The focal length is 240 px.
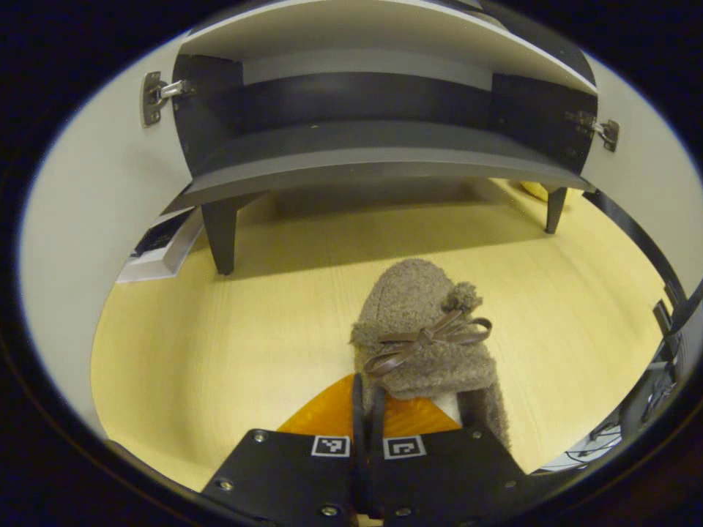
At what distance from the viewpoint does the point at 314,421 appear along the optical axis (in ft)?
0.264

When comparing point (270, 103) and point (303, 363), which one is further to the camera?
point (270, 103)

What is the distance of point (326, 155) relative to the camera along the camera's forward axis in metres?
0.172

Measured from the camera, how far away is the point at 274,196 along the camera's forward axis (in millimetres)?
371

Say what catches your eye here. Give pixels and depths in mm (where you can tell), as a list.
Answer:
- shoe cabinet (367, 157): 165 mm
- white box (160, 245)
- bow (425, 335)

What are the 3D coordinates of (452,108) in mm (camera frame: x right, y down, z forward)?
(193, -346, 327)

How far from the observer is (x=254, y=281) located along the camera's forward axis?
0.783 feet

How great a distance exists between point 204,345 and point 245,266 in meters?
0.114

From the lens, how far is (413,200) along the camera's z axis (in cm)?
34.2

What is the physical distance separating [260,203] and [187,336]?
25.8cm

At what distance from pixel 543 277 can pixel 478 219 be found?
0.445ft

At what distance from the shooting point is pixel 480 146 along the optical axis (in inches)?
8.47

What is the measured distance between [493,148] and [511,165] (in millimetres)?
68

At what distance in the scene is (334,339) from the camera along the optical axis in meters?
0.189

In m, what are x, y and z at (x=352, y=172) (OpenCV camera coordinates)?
(0.000, -0.076, 0.159)

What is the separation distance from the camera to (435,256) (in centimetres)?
25.4

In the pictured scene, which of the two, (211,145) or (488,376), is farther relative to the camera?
(211,145)

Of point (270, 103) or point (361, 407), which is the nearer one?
point (361, 407)
